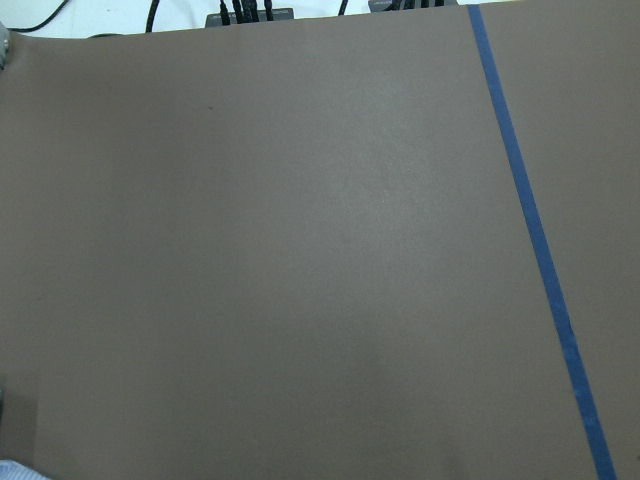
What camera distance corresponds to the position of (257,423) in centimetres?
26.5

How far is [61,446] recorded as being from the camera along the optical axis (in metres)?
0.262

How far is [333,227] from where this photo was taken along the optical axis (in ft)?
1.016

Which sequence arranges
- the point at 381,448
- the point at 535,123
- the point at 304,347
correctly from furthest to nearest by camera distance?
the point at 535,123 > the point at 304,347 > the point at 381,448

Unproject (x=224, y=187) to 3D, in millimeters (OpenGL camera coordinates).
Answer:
(-67, 36, -322)

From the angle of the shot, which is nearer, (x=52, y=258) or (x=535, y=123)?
(x=52, y=258)

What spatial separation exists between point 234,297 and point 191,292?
0.091 ft

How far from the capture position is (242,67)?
360 millimetres

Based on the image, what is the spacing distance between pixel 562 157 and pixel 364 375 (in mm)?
208

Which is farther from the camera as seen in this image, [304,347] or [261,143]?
[261,143]

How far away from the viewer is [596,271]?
296 millimetres

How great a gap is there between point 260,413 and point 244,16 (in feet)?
1.229

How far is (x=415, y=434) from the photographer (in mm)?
262

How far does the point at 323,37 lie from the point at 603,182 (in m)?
0.235

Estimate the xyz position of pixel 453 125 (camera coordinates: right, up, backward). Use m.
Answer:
(0.097, 0.083, -0.338)

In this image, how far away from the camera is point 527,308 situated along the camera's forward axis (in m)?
0.288

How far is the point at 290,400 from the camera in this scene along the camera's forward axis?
10.60 inches

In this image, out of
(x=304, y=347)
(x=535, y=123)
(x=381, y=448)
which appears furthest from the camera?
(x=535, y=123)

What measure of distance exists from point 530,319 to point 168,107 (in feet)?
0.958

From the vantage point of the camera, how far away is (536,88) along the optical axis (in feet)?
1.147

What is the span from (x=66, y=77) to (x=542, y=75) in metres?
0.367

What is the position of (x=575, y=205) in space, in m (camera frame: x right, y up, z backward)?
(0.172, 0.022, -0.313)

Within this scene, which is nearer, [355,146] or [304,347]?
[304,347]
